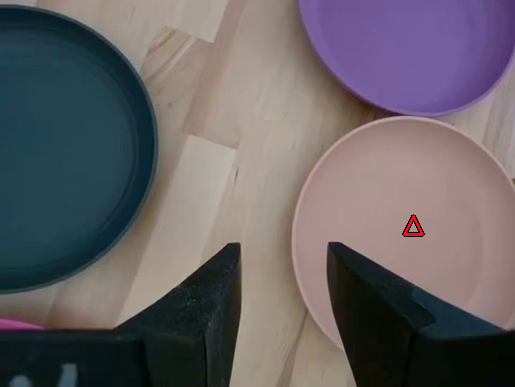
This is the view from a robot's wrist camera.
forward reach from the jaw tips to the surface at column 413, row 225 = 0.17 m
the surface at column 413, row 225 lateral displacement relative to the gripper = right: 0.12 m
